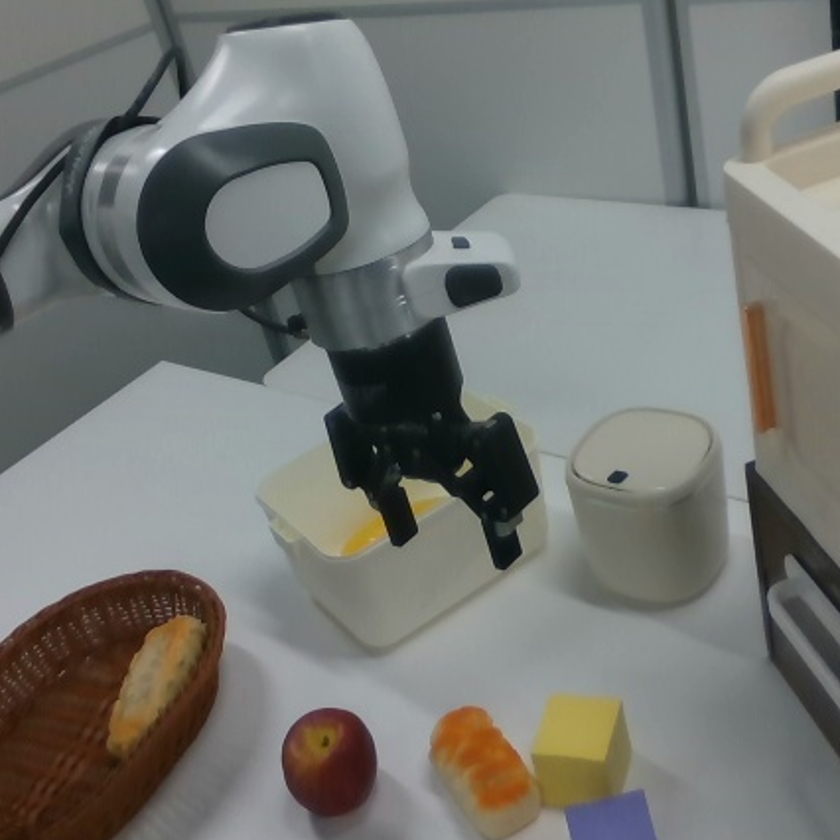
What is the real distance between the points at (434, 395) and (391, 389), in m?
0.027
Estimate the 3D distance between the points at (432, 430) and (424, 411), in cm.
2.1
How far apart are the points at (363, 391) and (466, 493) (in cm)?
9.0
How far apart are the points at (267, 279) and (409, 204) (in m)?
0.106
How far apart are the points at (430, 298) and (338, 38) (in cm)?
14.8
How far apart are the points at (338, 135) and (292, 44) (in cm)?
5.0
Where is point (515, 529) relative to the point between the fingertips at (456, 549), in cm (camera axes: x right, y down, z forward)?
3.7, -1.7, -4.6
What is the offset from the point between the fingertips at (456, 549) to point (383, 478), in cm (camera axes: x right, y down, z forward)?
-4.7, -4.8, -1.9
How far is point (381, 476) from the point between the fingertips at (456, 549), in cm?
7.1
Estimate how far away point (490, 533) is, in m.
0.738
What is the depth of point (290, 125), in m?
0.611
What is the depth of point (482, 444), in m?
0.698
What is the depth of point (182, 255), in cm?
58.4
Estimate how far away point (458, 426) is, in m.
0.722
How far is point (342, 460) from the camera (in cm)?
79.8
